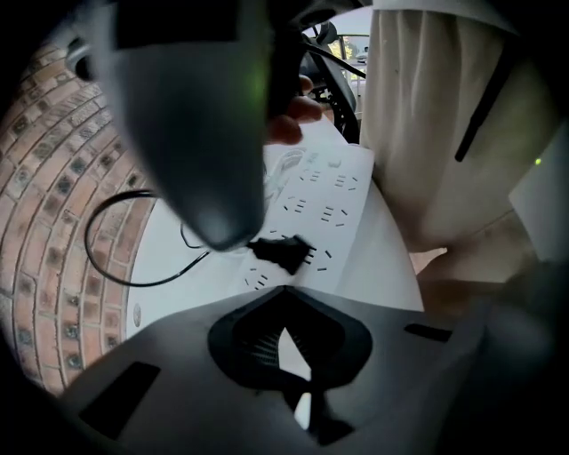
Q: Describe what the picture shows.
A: A wrist or gripper camera looks past grey and black gripper parts at a white power strip on a white surface, with a black cable, a brick-patterned area on the left and a pale curtain on the right.
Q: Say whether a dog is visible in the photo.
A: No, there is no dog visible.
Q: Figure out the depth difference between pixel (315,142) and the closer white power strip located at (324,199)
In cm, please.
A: 11 centimetres
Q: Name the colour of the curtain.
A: The curtain is beige.
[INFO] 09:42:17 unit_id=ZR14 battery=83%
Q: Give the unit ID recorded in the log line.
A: ZR14
